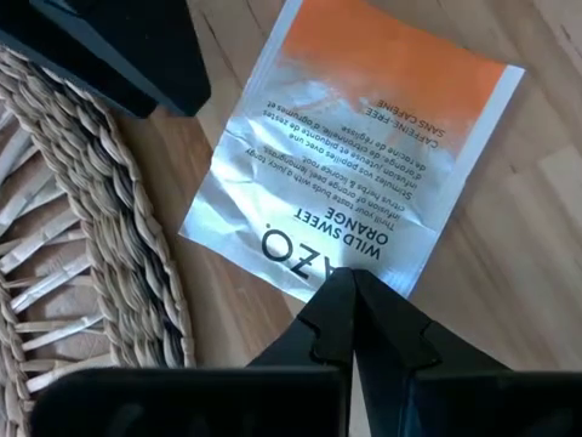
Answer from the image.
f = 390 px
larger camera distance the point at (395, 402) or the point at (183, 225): The point at (183, 225)
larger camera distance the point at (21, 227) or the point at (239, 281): The point at (21, 227)
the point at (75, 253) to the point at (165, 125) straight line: 5 centimetres
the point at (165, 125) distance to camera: 13 centimetres
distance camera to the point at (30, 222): 14 centimetres
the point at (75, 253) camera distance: 13 centimetres
